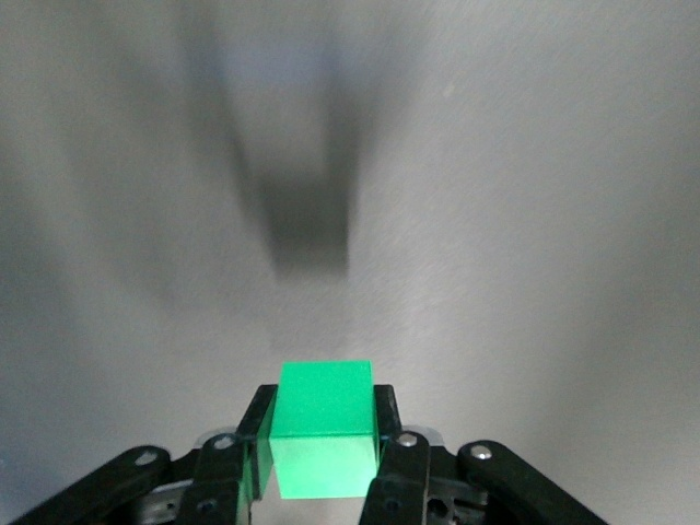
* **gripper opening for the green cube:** 33 mm
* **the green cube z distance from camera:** 145 mm
